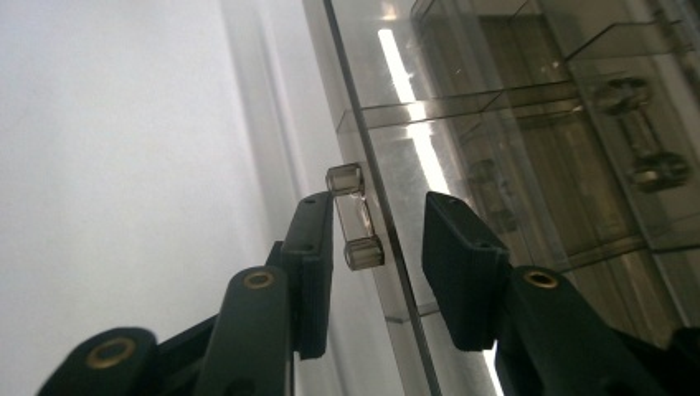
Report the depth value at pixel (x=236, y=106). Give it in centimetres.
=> 16.3
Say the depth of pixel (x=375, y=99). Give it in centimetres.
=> 18.5
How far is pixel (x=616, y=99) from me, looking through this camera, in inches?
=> 4.4
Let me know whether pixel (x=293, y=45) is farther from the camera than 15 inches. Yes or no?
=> No
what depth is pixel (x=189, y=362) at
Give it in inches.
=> 2.5
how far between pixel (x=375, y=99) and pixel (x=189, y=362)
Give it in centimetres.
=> 15.2
